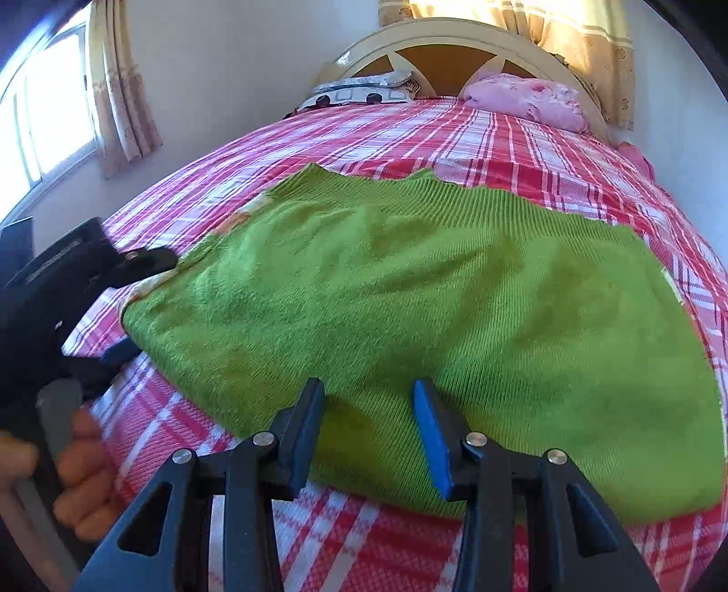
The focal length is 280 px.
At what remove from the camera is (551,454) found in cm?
6.2

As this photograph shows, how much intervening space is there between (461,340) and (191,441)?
5.60 inches

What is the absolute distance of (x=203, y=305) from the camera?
6.16 inches

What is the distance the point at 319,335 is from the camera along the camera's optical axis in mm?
133

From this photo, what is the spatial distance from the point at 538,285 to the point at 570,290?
27mm

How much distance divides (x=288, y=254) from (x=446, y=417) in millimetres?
146

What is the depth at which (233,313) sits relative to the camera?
0.492 ft

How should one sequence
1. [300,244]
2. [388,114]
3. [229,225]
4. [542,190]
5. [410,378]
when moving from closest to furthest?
[410,378], [300,244], [229,225], [542,190], [388,114]

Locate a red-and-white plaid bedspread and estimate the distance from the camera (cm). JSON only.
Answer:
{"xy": [523, 150], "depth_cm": 40.4}

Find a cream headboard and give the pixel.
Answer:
(455, 41)

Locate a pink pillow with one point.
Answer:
(528, 98)

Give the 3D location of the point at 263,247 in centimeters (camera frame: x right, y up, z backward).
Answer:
(-7.5, 4.8, -19.1)

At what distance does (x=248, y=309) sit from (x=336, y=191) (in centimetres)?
17.3

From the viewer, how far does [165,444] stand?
0.11 metres

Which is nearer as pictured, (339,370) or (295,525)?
(295,525)

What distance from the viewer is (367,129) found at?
0.56m

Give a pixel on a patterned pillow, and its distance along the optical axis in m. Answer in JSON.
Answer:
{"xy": [359, 93], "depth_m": 1.078}

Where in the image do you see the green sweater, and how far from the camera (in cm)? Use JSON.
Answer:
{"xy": [409, 291], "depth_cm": 14.4}

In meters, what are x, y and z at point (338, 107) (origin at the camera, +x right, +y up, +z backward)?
(-0.135, 0.986, -1.065)

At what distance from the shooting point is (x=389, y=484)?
91 millimetres

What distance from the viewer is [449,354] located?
0.12m
